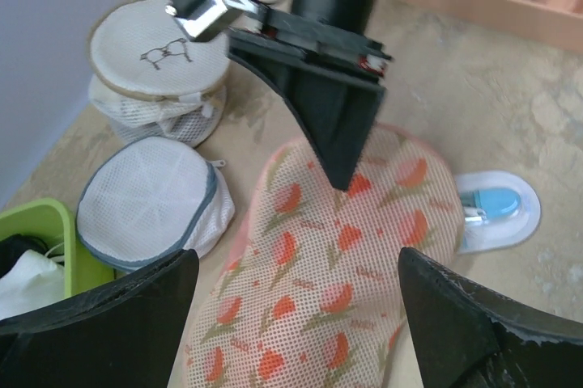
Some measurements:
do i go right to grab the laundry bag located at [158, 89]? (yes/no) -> No
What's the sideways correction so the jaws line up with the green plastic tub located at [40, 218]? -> 33.2 cm left
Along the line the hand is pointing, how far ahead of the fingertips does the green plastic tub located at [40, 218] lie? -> About 18.5 cm
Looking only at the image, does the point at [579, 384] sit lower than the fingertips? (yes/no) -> Yes
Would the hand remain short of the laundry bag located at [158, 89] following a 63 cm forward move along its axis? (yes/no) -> No
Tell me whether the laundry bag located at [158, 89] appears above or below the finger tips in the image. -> Above
